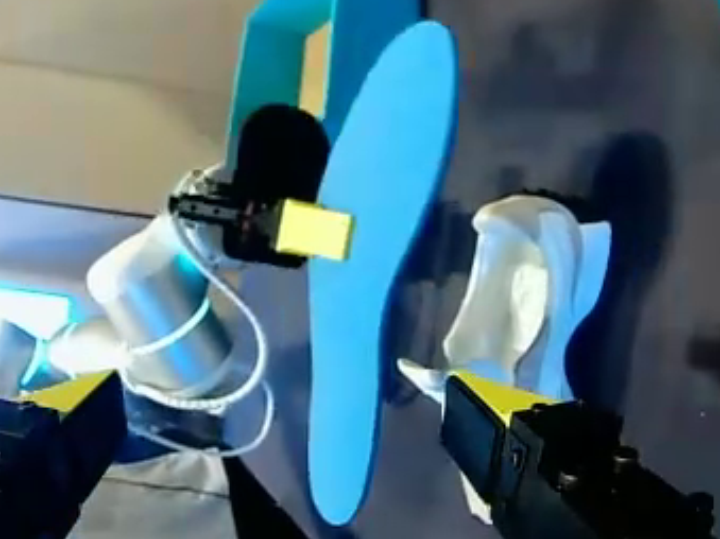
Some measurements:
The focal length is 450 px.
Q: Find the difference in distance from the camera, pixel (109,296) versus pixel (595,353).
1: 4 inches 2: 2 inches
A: 2
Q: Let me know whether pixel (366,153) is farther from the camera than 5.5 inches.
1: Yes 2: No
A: 1
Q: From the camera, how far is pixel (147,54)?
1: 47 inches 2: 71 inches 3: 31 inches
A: 2
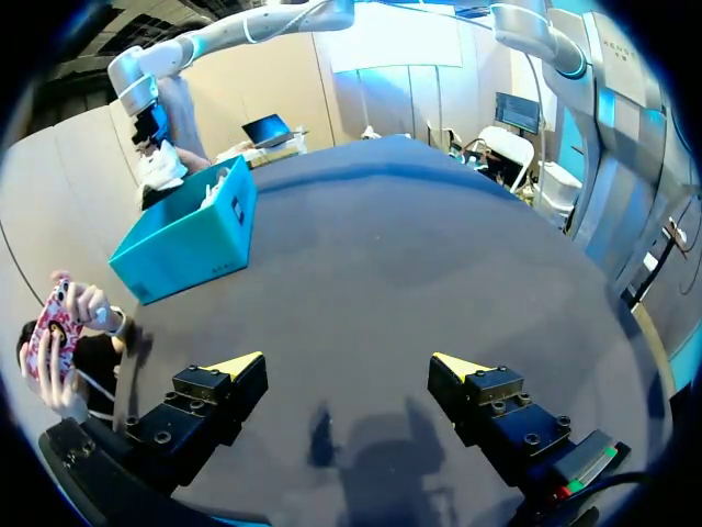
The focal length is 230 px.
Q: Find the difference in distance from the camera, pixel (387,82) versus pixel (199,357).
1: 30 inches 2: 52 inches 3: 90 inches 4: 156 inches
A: 2
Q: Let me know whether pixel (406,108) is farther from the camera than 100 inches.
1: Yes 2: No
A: 2
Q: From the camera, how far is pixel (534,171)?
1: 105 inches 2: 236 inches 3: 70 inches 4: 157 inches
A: 3
